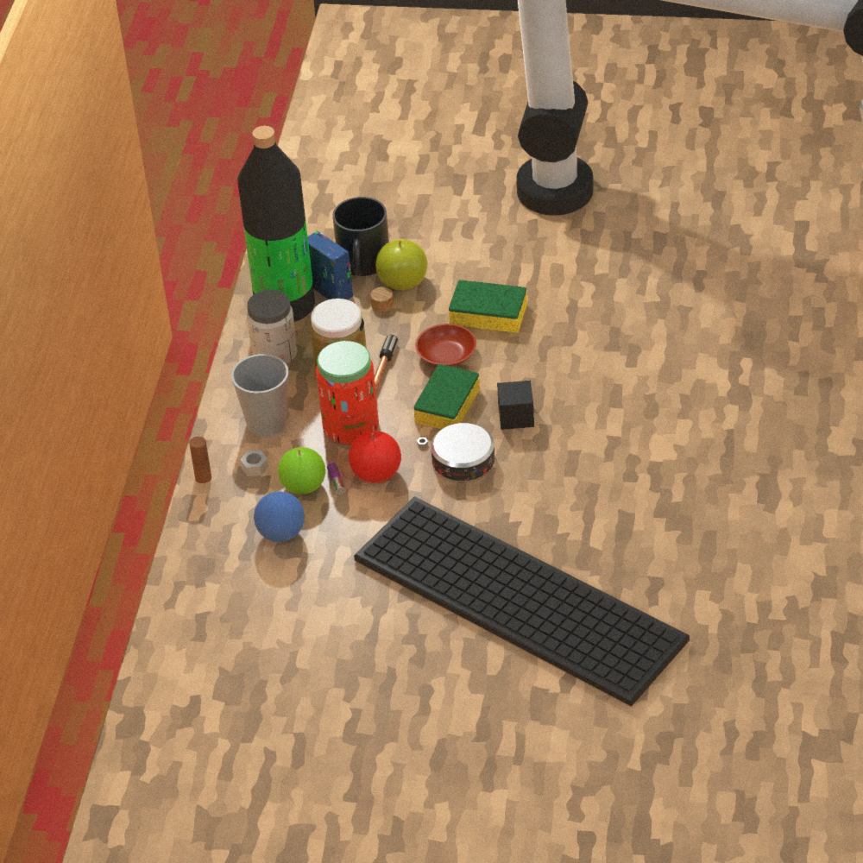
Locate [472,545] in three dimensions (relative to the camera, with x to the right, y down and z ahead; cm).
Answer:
(5.3, 14.9, 329.8)

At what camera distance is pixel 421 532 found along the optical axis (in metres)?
3.319

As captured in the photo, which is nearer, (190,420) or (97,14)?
(97,14)

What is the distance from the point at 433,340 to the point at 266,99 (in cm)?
189.5

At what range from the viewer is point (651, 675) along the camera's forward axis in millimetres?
3127

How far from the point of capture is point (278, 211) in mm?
3515

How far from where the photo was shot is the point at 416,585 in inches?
128.20

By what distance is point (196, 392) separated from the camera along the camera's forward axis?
4.729 metres

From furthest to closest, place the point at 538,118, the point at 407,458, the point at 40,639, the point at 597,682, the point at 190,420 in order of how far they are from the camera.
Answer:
the point at 190,420 > the point at 40,639 > the point at 538,118 > the point at 407,458 > the point at 597,682

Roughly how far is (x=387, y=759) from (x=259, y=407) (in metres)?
0.593

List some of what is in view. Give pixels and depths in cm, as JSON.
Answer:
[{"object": "jar", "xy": [347, 391], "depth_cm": 339.4}, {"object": "nut", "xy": [254, 458], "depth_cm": 345.0}]

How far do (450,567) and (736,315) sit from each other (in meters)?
0.635

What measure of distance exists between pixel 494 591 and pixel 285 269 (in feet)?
2.057

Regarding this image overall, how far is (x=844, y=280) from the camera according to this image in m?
3.658

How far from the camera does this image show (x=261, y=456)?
3438 mm

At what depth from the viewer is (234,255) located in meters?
5.011

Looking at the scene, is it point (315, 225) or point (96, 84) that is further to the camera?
point (96, 84)

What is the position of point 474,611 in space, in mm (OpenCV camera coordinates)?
(54, 228, 3219)
